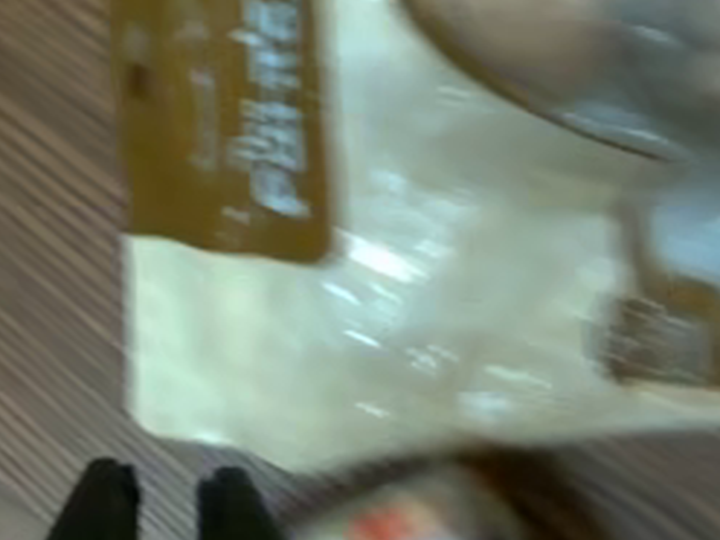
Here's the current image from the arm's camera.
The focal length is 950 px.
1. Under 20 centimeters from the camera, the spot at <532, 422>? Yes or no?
Yes
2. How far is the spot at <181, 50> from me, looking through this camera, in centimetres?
Around 18.1 centimeters
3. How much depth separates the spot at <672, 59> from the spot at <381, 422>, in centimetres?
Around 3.4 centimeters
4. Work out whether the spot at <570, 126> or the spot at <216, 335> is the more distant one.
The spot at <216, 335>
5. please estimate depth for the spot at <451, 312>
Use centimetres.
Around 16.2 centimeters
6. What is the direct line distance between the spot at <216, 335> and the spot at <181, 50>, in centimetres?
Around 5.8 centimeters
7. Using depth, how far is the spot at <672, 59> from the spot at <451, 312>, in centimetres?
Around 5.2 centimeters
